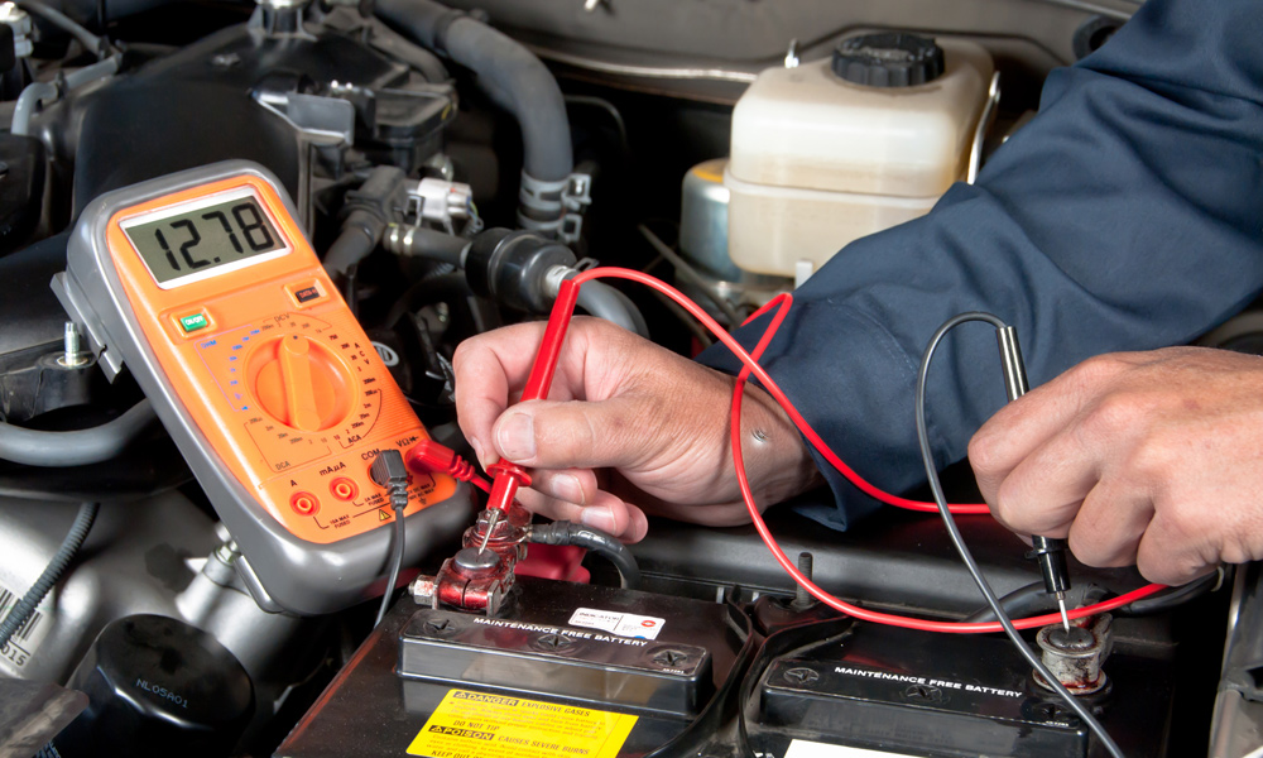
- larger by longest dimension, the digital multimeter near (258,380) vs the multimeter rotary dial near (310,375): The digital multimeter.
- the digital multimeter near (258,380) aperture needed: 3.3 in.
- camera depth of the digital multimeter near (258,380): 25.0 in.
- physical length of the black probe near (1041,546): 4.3 in.
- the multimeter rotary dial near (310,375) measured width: 1.7 in.
